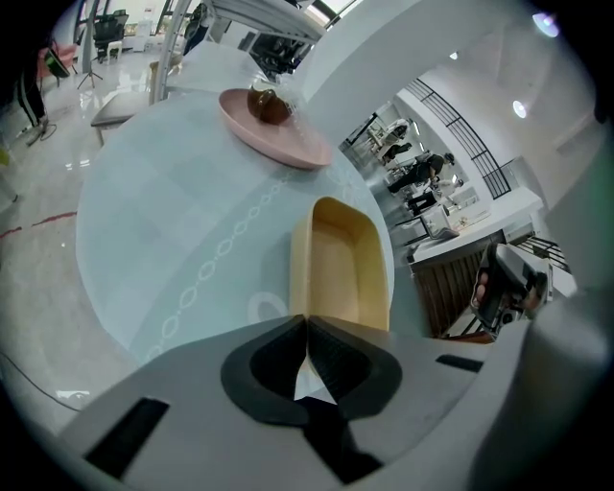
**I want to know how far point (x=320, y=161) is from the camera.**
About 27.8 cm.

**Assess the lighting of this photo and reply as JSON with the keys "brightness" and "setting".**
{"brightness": "bright", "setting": "indoor"}

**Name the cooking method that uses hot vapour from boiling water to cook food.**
Steaming

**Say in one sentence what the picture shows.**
A gripper points at a round, pale tabletop holding a yellow container and a pink plate with a brown item on it.

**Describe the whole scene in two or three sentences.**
A wide-angle view looks past a gripper with black fingertips toward a round, light-coloured table with a yellow rectangular container and a pink plate on it. A dark brown object sits on the plate. Around the table is a bright indoor space with a shiny floor, furniture and people in the background.

